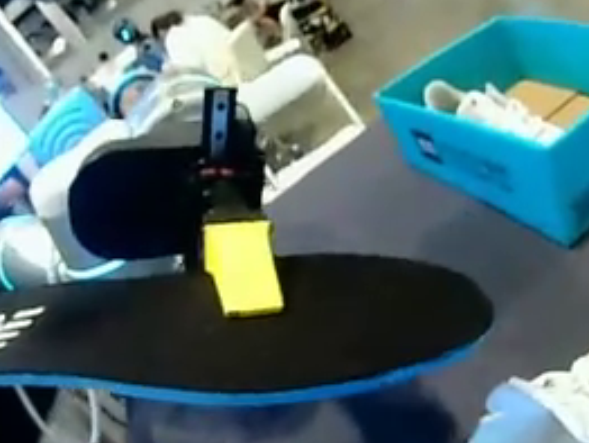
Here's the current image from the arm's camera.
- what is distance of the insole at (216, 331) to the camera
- 0.16 m
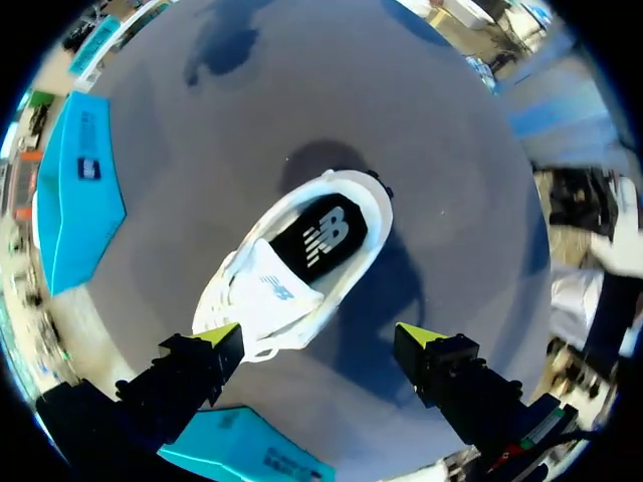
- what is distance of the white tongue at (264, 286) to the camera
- 0.16 m
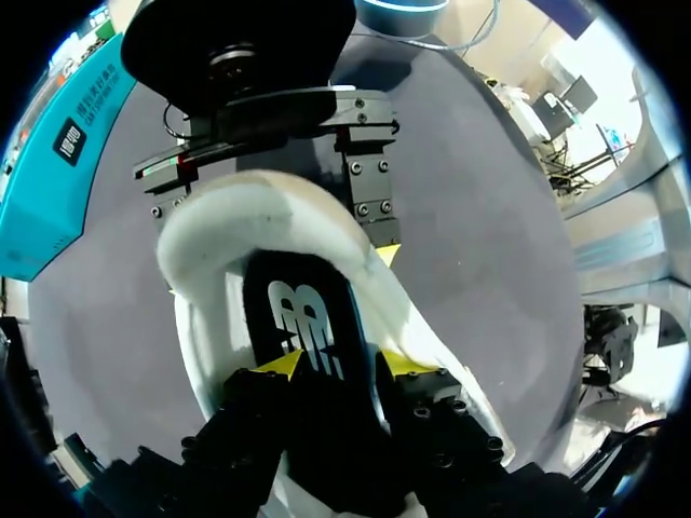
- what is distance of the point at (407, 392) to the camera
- 0.07 m
